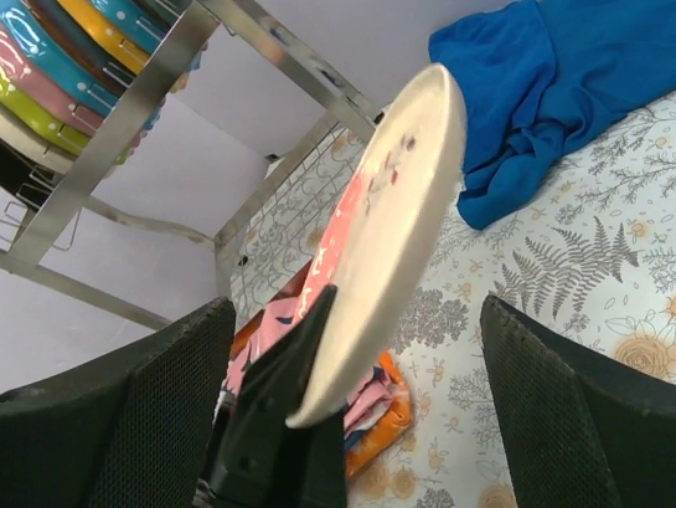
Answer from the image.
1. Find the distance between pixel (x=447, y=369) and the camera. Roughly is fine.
Approx. 0.51 metres
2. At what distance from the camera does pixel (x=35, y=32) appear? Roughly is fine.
Approx. 0.47 metres
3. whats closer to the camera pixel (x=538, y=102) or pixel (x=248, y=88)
Pixel (x=538, y=102)
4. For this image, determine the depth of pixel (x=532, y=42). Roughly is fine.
Approx. 0.56 metres
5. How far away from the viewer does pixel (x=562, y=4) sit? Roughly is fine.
Approx. 0.56 metres
